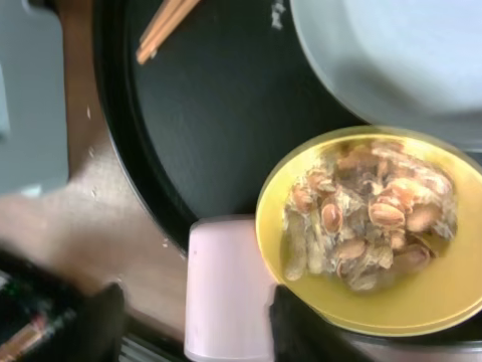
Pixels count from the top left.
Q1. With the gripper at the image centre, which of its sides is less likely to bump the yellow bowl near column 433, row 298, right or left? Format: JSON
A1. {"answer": "left"}

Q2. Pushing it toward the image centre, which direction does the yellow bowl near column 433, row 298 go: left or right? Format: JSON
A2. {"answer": "left"}

